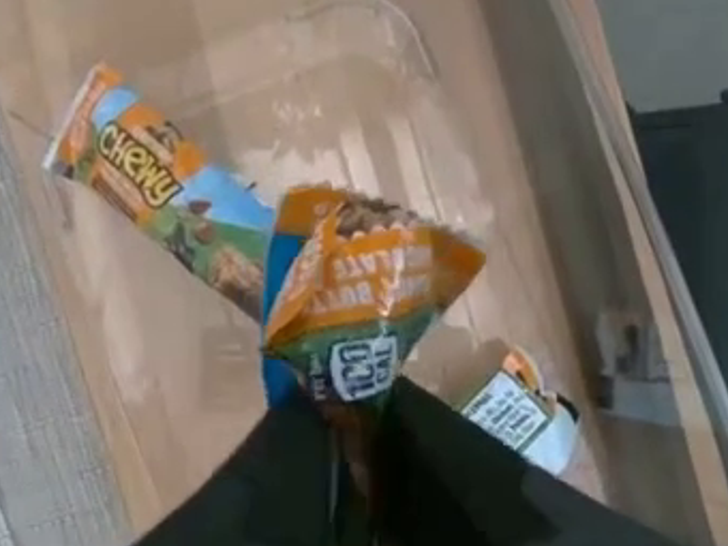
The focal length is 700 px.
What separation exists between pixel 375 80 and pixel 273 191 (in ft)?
0.170

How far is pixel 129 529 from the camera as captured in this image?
0.221 metres

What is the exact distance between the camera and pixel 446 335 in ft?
0.768

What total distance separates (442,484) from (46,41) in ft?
0.753

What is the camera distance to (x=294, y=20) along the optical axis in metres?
0.242

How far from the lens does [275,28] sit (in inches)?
9.49

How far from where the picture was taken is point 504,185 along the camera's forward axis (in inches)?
9.43

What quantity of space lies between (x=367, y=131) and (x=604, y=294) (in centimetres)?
9.4

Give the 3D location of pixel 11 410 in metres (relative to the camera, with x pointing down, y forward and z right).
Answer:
(0.047, 0.223, -0.121)

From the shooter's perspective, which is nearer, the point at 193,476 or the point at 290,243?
the point at 290,243

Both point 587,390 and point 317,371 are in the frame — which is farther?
point 587,390

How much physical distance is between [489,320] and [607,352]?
3.9cm

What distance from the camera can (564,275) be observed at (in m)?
0.238

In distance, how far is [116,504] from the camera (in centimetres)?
22.2

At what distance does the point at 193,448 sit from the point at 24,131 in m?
0.126

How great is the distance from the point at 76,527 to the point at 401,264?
18.7 centimetres

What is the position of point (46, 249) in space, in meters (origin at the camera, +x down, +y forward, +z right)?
(-0.008, 0.230, -0.111)

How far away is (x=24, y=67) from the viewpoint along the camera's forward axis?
9.28 inches

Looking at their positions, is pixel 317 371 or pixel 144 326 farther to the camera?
pixel 144 326

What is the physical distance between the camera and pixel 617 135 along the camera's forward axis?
23.2cm

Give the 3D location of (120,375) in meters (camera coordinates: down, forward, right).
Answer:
(0.035, 0.226, -0.083)
